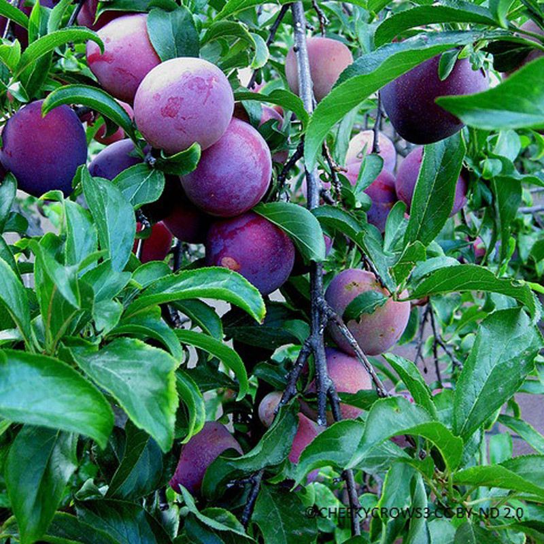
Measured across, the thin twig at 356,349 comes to 4 mm.
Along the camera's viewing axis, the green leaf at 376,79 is 445 mm out.
